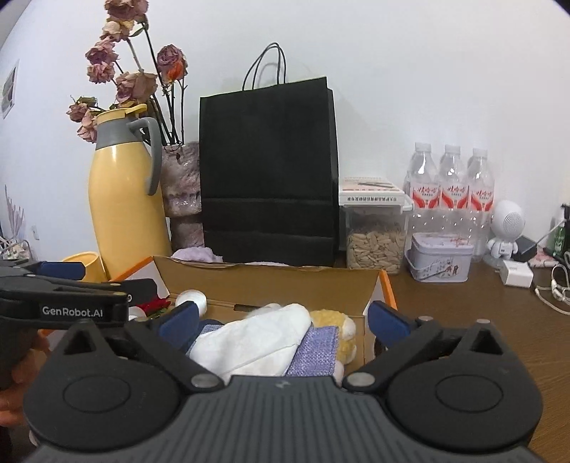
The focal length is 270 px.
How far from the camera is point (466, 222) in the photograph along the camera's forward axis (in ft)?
1.371

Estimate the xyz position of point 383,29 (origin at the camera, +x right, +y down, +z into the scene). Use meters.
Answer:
(0.199, -0.417, 0.382)

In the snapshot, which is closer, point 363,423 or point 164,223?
point 363,423

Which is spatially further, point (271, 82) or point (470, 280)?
point (271, 82)

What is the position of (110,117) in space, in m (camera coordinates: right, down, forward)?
(-0.283, -0.197, 0.333)

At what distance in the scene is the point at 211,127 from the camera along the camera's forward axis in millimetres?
446

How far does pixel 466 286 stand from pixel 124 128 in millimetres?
616

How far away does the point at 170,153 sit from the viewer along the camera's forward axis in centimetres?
46.4

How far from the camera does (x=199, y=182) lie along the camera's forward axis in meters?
0.500

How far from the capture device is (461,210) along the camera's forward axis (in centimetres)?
41.2

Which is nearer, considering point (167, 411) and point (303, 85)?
point (167, 411)

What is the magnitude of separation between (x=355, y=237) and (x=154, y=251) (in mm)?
333

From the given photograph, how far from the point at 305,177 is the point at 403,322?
1.136ft

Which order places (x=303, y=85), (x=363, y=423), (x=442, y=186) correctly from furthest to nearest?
1. (x=442, y=186)
2. (x=303, y=85)
3. (x=363, y=423)

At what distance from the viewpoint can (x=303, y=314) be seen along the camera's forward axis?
8.39 inches

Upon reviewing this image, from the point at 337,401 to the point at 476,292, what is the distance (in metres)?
0.414

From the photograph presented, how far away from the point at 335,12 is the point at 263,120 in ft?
0.998

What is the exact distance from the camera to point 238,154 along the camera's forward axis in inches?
17.60

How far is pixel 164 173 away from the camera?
1.546ft

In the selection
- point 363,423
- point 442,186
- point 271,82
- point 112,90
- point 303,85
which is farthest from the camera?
point 112,90

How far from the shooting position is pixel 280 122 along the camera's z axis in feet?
1.329

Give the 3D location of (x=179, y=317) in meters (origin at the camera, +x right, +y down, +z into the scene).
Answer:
(-0.048, 0.036, 0.110)

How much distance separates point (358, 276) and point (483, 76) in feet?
1.621
